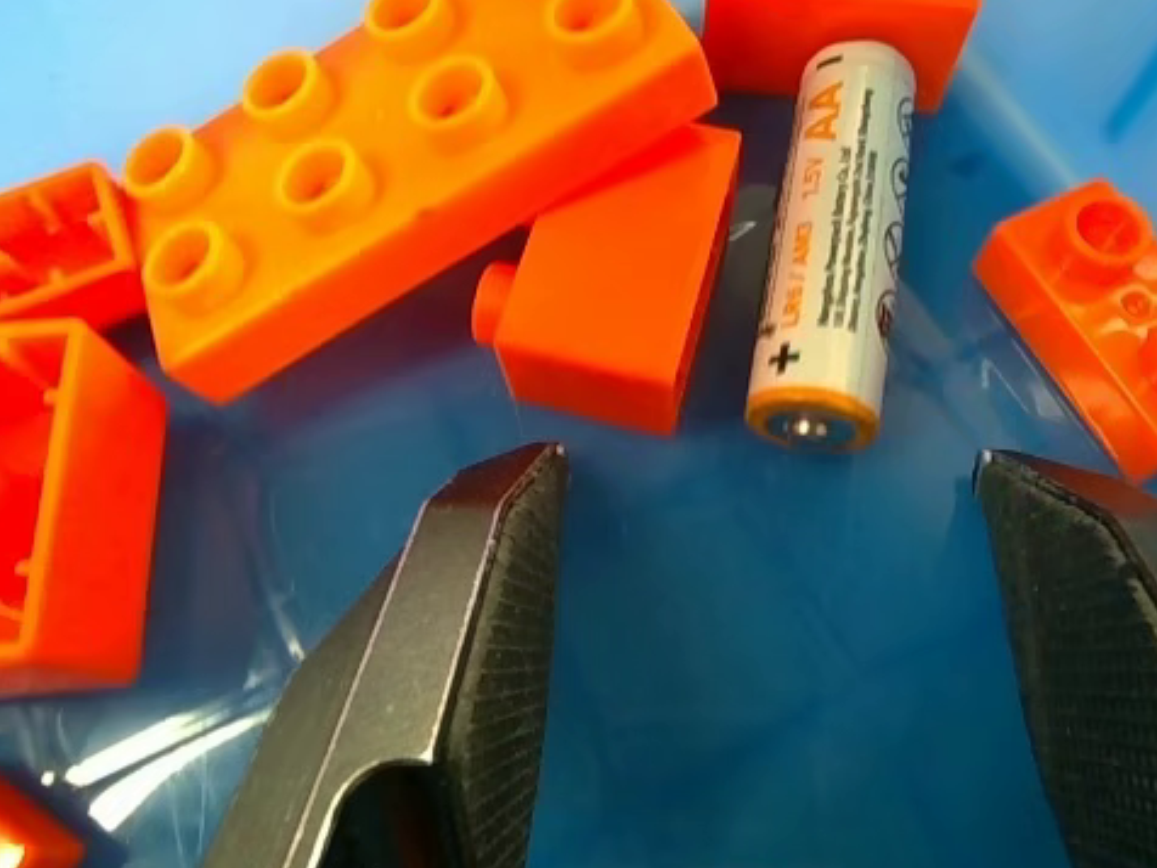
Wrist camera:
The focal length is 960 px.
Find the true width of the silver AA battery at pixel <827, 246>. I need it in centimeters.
1.4 cm.

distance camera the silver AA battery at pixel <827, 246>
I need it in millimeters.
104 mm.

